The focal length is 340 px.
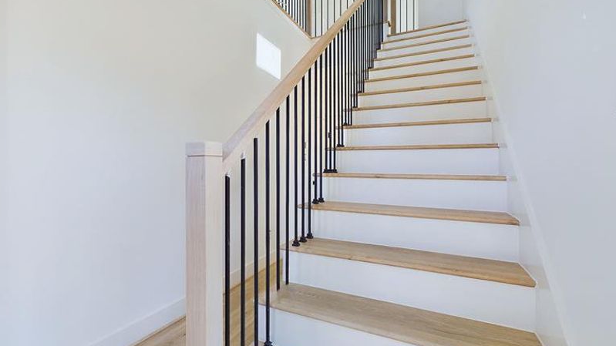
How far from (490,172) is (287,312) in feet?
4.30

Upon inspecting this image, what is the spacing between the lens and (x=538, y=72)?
1.36m

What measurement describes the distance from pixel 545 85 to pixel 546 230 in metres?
0.50

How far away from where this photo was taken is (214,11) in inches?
95.8

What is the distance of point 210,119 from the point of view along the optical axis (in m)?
2.45

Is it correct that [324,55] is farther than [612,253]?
Yes

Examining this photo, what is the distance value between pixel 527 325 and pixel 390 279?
0.47m

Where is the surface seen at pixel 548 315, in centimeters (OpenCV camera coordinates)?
(75, 45, 120)

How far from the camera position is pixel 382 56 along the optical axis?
140 inches

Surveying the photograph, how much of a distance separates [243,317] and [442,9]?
4532 mm

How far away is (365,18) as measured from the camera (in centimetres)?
314

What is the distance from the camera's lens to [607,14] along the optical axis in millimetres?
858

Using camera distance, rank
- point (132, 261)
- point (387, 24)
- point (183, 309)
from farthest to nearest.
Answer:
point (387, 24) → point (183, 309) → point (132, 261)

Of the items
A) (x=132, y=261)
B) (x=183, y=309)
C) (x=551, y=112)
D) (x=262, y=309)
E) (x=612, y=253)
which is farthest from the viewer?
(x=183, y=309)

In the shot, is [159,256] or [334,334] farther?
[159,256]

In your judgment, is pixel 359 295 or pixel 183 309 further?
pixel 183 309

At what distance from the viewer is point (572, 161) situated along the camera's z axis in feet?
3.46

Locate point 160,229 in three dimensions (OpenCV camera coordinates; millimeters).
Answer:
(-914, 345, 2024)

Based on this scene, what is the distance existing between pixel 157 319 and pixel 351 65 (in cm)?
227

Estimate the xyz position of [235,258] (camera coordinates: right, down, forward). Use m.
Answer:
(-0.61, 0.69, 2.77)

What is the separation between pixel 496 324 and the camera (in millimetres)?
1365

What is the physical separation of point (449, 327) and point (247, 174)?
2.07 m

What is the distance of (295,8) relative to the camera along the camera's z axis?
160 inches
